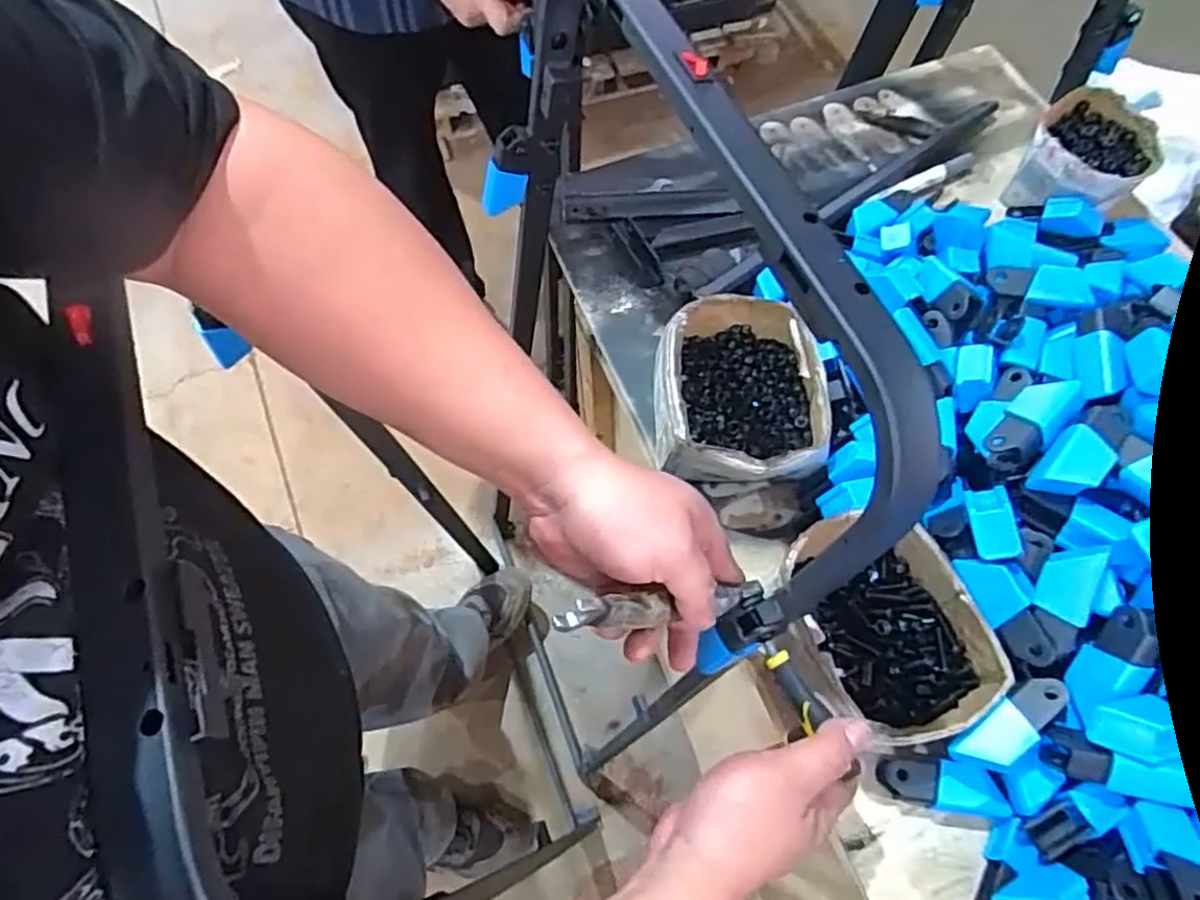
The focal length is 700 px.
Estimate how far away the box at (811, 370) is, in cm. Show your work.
Endpoints: (742, 295), (742, 482)
Real span ≈ 16.7 cm
Span in the image = 482 - 295 = 187 px
Distance = focal length × real span / span in the image = 700 × 16.7 / 187 = 62.5 cm
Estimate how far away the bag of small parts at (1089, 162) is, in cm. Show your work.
Endpoints: (1022, 162), (1162, 162)
Real span ≈ 15.2 cm
Span in the image = 1162 - 1022 = 140 px
Distance = focal length × real span / span in the image = 700 × 15.2 / 140 = 76.0 cm
